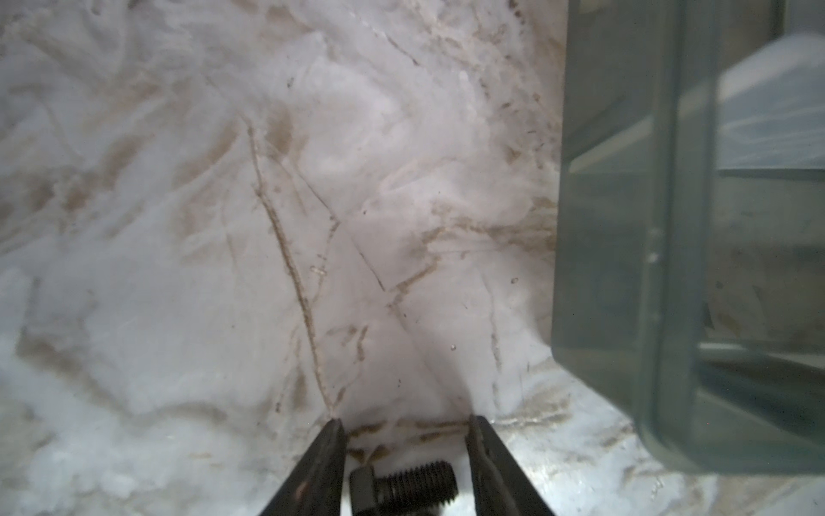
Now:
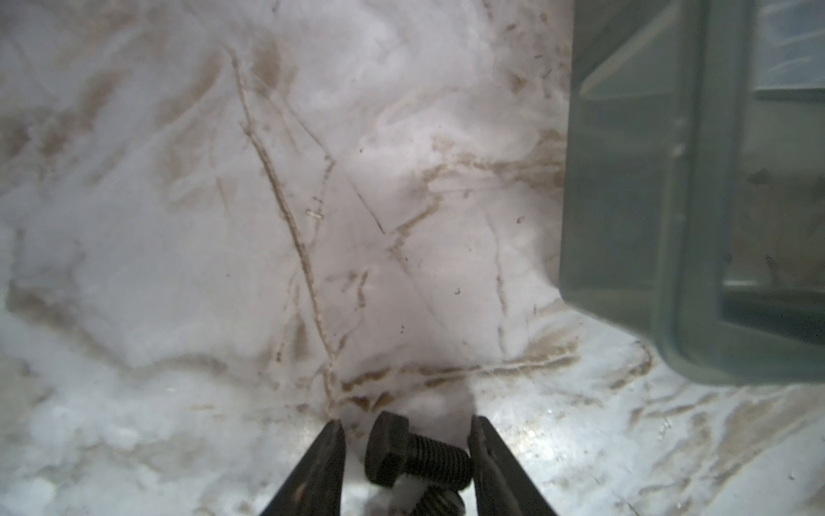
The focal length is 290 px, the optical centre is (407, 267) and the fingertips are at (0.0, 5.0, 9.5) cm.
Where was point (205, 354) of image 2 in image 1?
[206, 402]
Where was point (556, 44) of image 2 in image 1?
[547, 120]
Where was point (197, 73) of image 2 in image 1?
[215, 139]
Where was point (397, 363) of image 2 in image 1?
[393, 416]
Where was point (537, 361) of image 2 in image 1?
[530, 418]
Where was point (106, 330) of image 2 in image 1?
[111, 377]
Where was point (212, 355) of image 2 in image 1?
[212, 404]
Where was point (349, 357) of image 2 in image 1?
[347, 409]
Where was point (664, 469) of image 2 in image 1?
out of view
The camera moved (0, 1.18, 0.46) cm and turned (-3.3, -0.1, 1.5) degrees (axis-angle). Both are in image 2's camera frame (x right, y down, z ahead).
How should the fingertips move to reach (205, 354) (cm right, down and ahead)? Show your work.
Match in image 1: (206, 402)
Lens distortion: small, but non-square pixels can throw off triangulation
Depth by eye ≈ 9.2 cm
Right of the camera ≈ -6.4 cm
Down from the camera ≈ 2.6 cm
Offset = (right, down, depth) - fingertips = (-6.4, 2.6, 9.2) - (0.0, 5.0, 9.5) = (-6.4, -2.4, -0.3) cm
Would the fingertips close on that exact spot? no
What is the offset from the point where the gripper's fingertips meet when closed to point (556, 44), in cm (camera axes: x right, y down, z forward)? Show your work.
Match in image 1: (547, 120)
Lens distortion: small
Without the rotation = (547, 120) rotated by (3.3, 0.1, -1.5) degrees = (548, 94)
Disparity in y = 94 - 44 = 50 px
Pixels from centre = 94 - 267 = -173 px
Depth = (focal length × move down - pixels from centre × move ahead) / disparity = (290 × 1.18 - (-173) × 0.46) / 50 = (342.2 - (-79.58)) / 50 = 421.78 / 50 = 8.4 cm
Right of the camera ≈ 4.4 cm
Down from the camera ≈ -6.1 cm
Offset = (right, down, depth) - fingertips = (4.4, -6.1, 8.4) - (0.0, 5.0, 9.5) = (4.4, -11.1, -1.1) cm
Would the fingertips close on that exact spot? no
